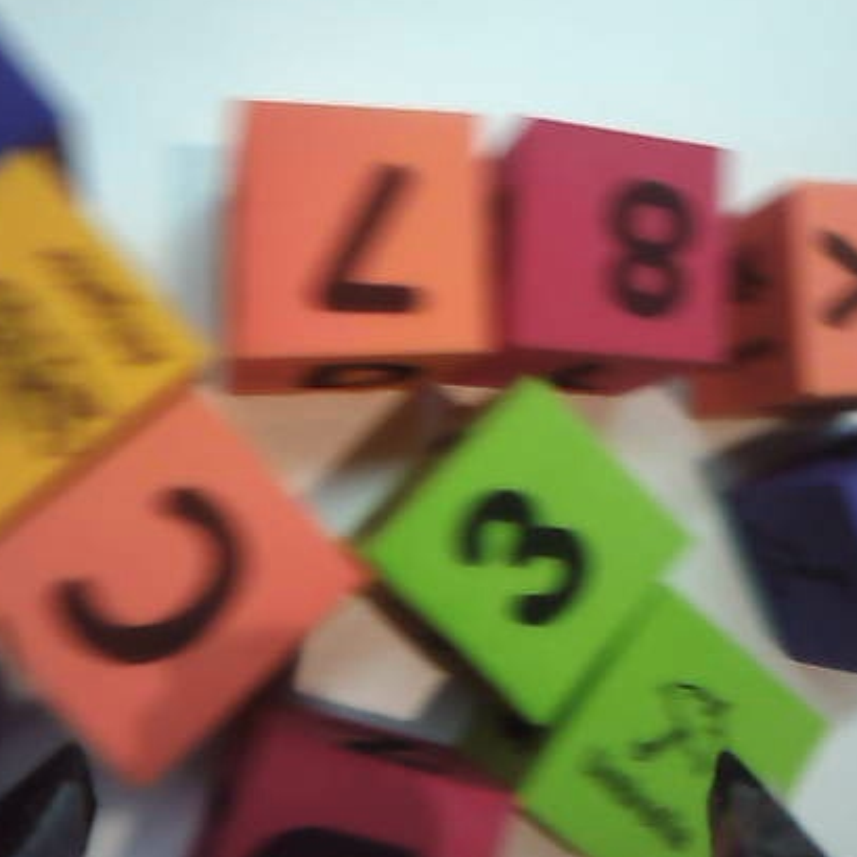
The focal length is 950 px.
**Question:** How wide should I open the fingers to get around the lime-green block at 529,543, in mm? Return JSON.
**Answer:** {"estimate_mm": 50}

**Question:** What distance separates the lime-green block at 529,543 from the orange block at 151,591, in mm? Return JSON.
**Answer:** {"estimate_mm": 71}

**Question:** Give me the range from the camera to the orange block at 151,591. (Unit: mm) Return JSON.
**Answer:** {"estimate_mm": 166}

